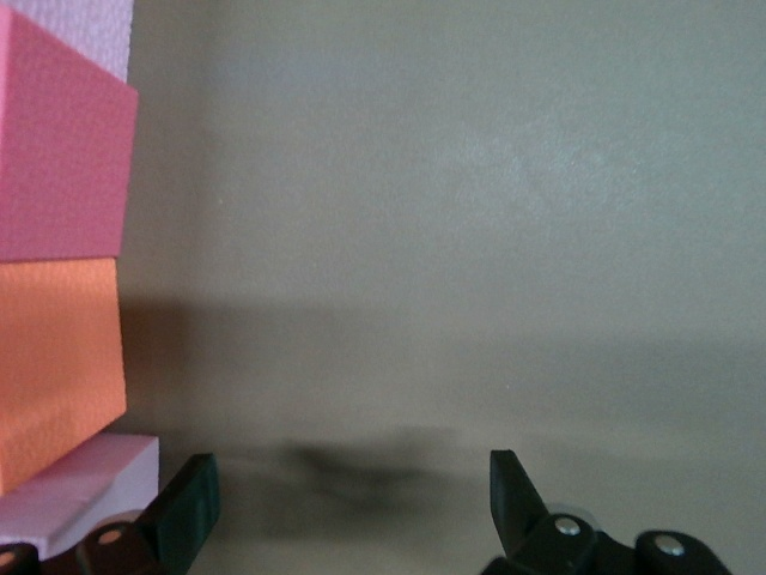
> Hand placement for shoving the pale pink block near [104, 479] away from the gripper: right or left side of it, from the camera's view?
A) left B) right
B
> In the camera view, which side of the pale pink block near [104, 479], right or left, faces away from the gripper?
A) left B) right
A
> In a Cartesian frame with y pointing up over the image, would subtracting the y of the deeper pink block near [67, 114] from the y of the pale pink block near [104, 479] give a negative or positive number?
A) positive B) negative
B
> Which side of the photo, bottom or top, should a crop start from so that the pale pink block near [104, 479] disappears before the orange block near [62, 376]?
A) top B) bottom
B
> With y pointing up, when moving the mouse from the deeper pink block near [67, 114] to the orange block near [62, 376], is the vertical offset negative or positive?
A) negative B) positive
A
